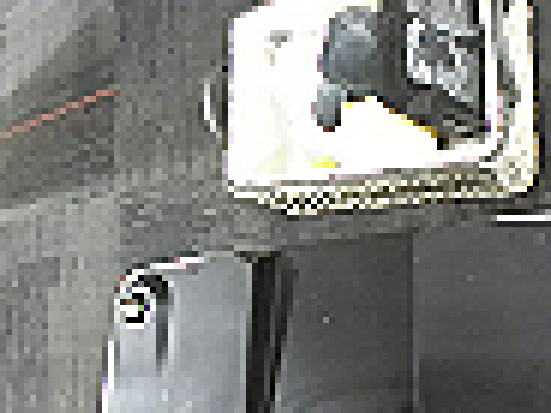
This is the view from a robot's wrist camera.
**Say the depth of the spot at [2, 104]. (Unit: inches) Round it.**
Close to 58 in.

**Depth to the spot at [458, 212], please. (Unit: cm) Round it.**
76 cm.

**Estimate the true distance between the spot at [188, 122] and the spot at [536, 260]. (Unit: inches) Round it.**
I get 31 in.

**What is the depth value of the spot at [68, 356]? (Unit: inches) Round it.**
Estimated at 45 in.

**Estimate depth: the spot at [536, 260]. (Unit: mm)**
Roughly 441 mm.

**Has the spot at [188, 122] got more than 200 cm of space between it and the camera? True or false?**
false

